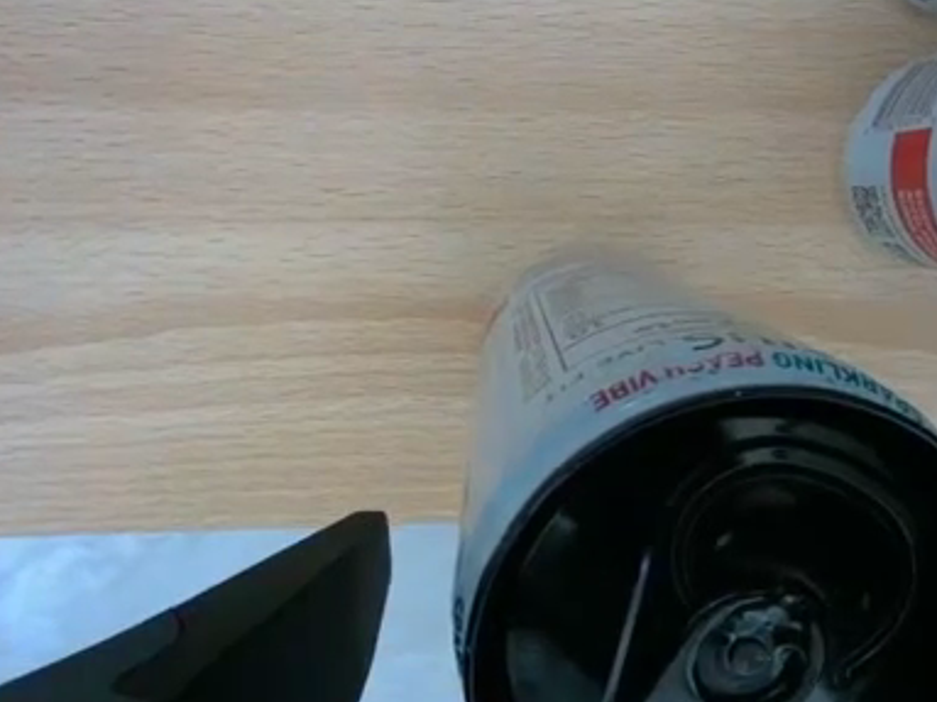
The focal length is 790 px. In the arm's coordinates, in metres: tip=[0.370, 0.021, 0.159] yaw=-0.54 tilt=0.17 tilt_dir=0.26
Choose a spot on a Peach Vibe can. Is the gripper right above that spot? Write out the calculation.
Peach Vibe can: pixel (722, 583)
Spot straight below the gripper: (640, 545)
Gap right in the picture ≈ 0.005 m
Gap up in the picture ≈ 0.004 m
Picture right, in the arm's axes = (cos(yaw), sin(yaw)) = (cos(-0.54), sin(-0.54)) = (0.858, -0.514)
Picture up, in the arm's axes = (-sin(yaw), cos(yaw)) = (0.514, 0.858)
Move = gap right × picture right + gap up × picture up = 0.005 × (0.858, -0.514) + 0.004 × (0.514, 0.858) = (0.006, 0.001) m
New position = tip + move = (0.370, 0.021) + (0.006, 0.001) = (0.376, 0.022) m
Length of the move = √(0.006² + 0.001²) = 0.006 m
Lined up (within 0.02 m)? 0.006 < 0.02, so yes
